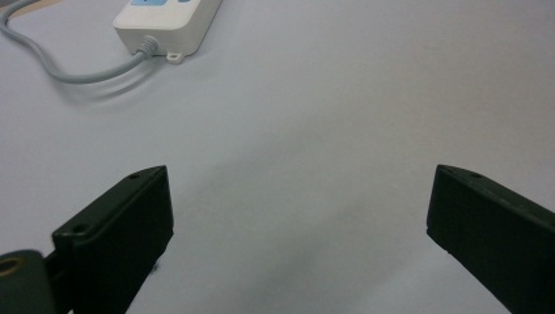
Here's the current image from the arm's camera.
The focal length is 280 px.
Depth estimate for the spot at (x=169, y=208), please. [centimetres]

Depth: 9.2 cm.

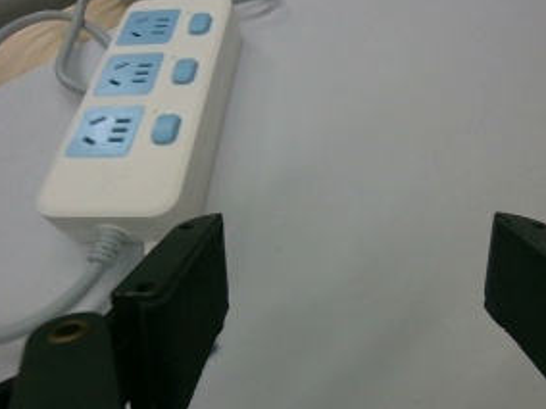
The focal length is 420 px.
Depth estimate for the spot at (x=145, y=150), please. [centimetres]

Depth: 21.2 cm.

